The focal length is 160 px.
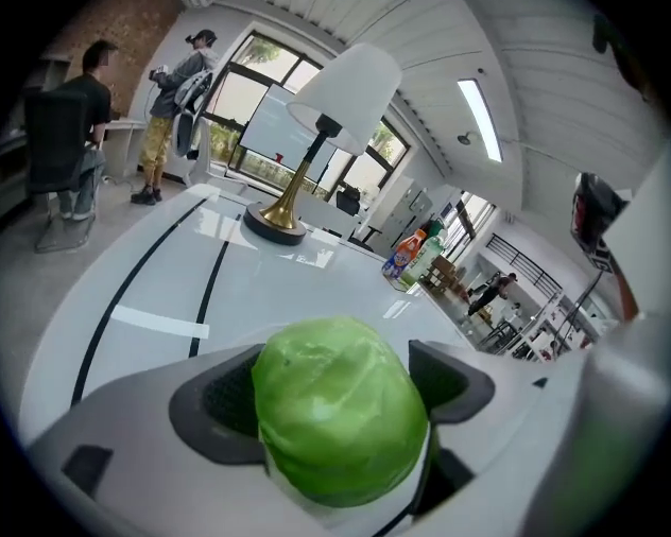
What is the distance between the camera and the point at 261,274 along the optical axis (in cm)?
18.4

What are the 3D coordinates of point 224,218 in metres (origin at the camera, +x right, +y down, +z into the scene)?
(-0.186, -0.085, 0.232)

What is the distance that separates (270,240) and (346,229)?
49.5 cm

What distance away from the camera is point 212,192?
0.277 meters

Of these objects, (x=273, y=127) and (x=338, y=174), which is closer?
(x=273, y=127)

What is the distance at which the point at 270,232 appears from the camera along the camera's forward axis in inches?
9.83

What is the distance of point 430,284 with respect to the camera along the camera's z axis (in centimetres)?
335.8

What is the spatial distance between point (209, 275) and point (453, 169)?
167.56 inches

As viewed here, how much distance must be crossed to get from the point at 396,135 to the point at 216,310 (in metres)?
3.566

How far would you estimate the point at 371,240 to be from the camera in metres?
2.916

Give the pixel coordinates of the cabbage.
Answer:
(340, 405)

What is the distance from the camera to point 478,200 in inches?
153.07

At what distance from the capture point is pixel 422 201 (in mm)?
2691

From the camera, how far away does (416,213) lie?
2.848 meters

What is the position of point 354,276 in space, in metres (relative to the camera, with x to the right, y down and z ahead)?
(0.038, 0.017, 0.329)

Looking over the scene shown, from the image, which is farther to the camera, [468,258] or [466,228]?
[468,258]

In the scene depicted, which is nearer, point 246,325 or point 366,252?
point 246,325

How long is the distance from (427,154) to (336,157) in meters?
1.854
